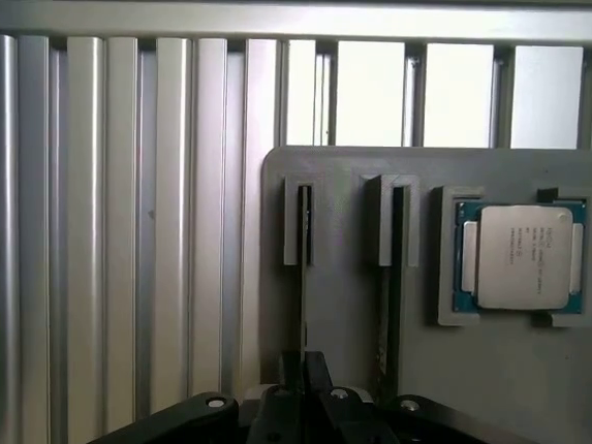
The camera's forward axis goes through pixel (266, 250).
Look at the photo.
Suppose the camera sits at the origin with axes x right, y down, z forward. Where, in centimetres, is the square silver processor?
(10.2, 0.2, 16.1)
